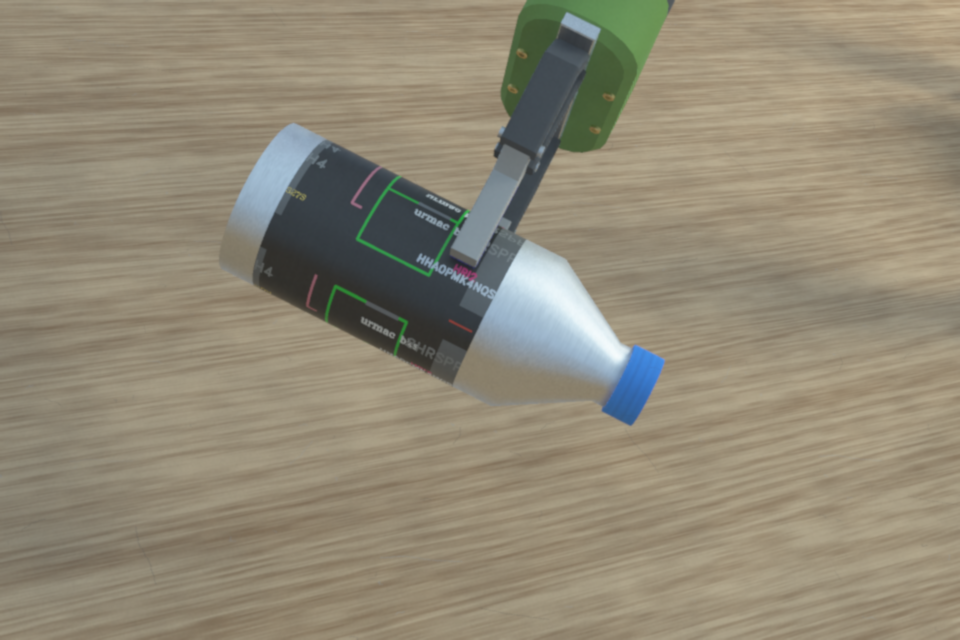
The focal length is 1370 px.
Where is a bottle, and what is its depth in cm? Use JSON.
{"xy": [419, 295], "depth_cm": 52.1}
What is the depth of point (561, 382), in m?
0.533
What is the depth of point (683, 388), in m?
0.761
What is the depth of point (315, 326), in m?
0.740
